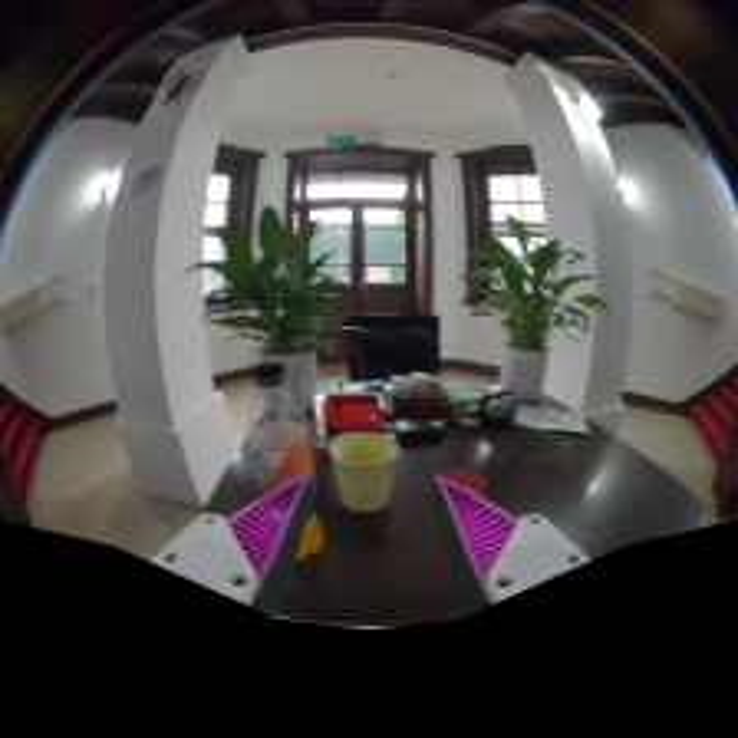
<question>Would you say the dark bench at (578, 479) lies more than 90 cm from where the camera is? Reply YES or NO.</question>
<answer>NO</answer>
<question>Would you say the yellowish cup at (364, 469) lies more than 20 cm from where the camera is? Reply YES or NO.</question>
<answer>YES</answer>
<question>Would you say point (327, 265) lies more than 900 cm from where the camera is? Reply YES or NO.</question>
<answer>NO</answer>
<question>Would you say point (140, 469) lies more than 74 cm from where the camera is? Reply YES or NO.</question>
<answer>YES</answer>
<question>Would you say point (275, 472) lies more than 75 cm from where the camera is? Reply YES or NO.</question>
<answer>NO</answer>
